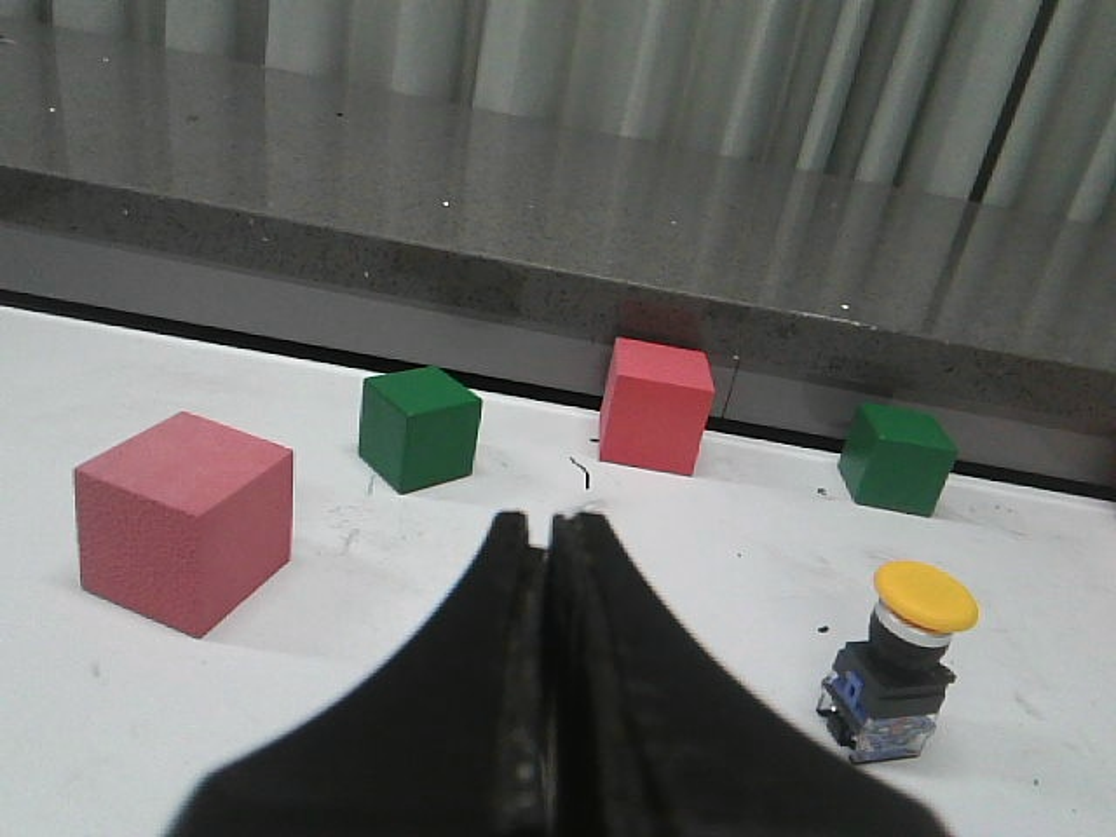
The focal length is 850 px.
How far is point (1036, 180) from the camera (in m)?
1.155
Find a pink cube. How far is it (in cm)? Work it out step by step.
Location: (183, 506)
Edges: (75, 481), (286, 559)
Size in pixels = √((286 - 75)² + (559 - 481)²) = 225 px
Physical size ≈ 9.2 cm
Distance = focal length · physical size / size in pixels = 850 · 9.2 / 225 = 34.8 cm
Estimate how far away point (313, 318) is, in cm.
58.2
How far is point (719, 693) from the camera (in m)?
0.076
